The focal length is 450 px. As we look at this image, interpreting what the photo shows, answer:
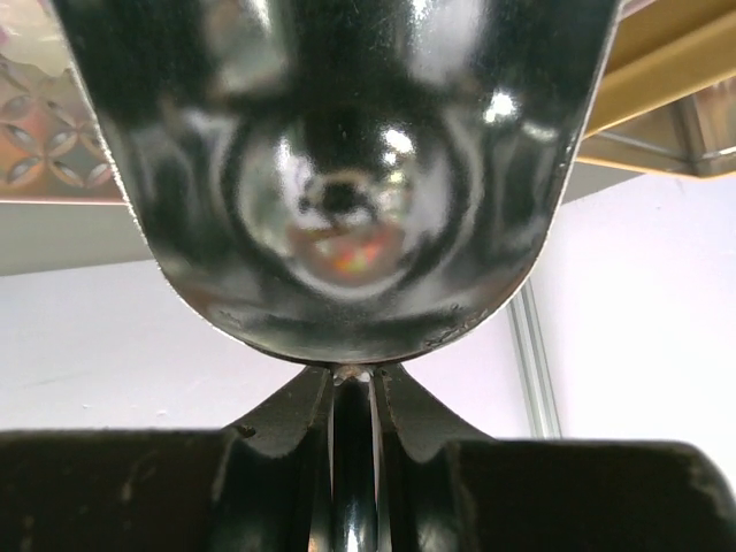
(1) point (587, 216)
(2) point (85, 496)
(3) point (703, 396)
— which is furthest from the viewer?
(1) point (587, 216)

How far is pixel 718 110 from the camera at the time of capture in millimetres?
246

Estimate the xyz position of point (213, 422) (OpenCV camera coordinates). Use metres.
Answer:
(-0.176, 0.162, 0.509)

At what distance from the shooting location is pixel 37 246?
353 millimetres

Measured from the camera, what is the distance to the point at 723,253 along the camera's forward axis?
0.43 meters

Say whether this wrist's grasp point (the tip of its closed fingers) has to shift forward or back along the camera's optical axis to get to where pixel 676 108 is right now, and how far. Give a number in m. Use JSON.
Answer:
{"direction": "forward", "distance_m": 0.089}

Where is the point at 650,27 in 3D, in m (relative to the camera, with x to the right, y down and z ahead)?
(0.070, -0.062, 0.110)

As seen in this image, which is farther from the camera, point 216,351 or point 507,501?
point 216,351

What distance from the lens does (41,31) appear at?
114 mm

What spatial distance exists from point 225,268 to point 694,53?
4.59 inches

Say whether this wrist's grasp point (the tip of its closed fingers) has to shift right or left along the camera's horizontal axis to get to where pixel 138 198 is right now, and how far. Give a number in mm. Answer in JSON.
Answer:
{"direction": "left", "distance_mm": 36}

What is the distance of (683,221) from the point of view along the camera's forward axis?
461mm

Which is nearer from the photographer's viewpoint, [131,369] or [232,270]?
[232,270]

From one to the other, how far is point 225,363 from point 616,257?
482mm

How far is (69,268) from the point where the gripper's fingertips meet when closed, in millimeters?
430

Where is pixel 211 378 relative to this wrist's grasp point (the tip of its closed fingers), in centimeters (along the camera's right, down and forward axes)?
(-17.6, 9.3, 36.5)

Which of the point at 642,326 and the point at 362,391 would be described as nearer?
the point at 362,391

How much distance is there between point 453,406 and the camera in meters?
0.62

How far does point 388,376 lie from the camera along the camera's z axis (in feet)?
0.33

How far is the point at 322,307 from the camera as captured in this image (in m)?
0.09

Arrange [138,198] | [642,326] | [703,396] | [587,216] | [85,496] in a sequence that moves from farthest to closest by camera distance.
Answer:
[587,216] → [642,326] → [703,396] → [138,198] → [85,496]

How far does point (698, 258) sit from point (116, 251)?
0.57 meters

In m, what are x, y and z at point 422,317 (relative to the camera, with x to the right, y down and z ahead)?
(0.011, 0.008, 0.089)

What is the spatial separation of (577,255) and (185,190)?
601 mm

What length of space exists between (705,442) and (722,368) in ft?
0.28

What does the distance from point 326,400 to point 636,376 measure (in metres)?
0.56

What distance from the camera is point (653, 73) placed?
0.364 feet
